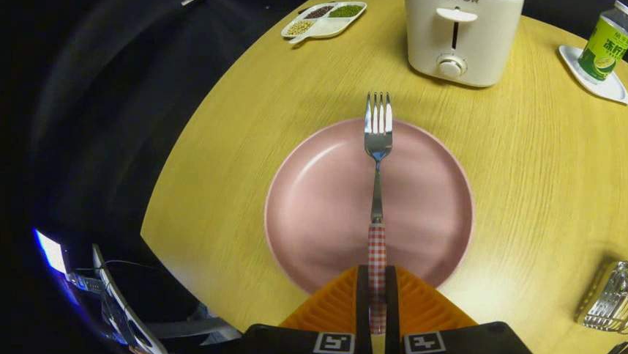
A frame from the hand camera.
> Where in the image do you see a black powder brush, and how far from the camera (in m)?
black powder brush not found
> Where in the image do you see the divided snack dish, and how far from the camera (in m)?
325,18, 0.409 m
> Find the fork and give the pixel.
378,145
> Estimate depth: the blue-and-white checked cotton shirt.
not visible
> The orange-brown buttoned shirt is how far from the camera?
not in view
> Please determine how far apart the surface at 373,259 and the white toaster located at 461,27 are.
0.257 m
